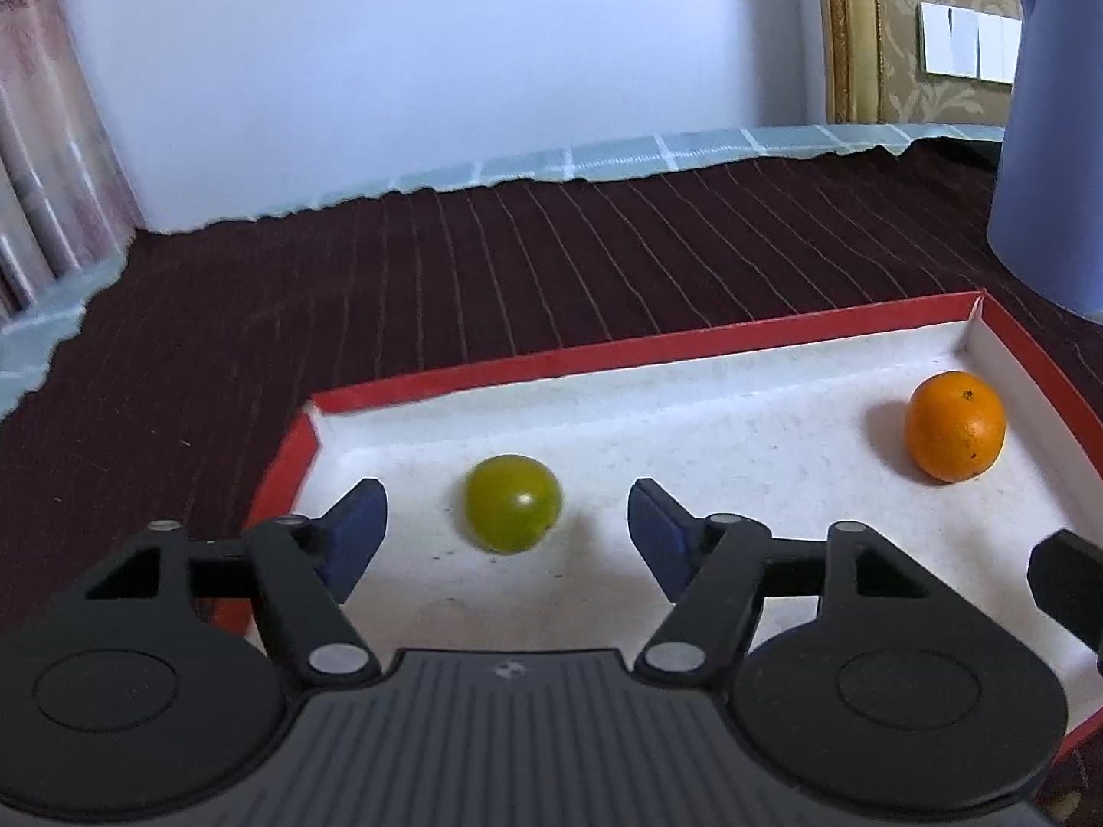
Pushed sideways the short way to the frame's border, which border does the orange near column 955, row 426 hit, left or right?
Right.

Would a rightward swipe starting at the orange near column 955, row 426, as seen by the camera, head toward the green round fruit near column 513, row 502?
No.

